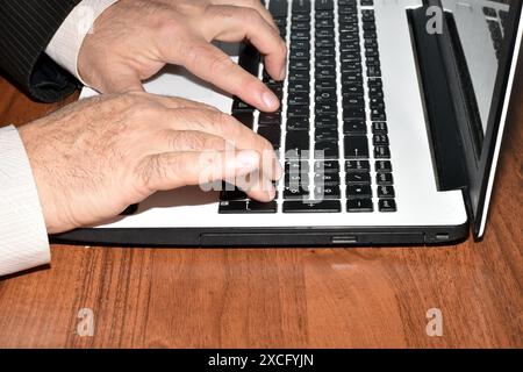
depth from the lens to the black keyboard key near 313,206 about 68.9 centimeters
